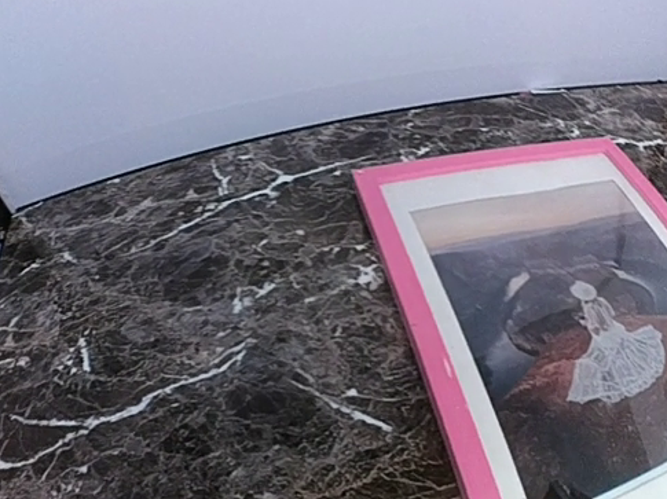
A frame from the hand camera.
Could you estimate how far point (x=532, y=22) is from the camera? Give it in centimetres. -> Depth: 57.0 centimetres.
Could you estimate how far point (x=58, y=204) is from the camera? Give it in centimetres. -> Depth: 51.7 centimetres.
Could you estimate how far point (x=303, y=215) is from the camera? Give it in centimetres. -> Depth: 47.0 centimetres.
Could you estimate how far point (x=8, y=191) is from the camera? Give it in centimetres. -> Depth: 53.0 centimetres.
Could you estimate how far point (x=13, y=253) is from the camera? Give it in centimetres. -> Depth: 46.8 centimetres.
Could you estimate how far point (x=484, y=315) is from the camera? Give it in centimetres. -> Depth: 36.8 centimetres.
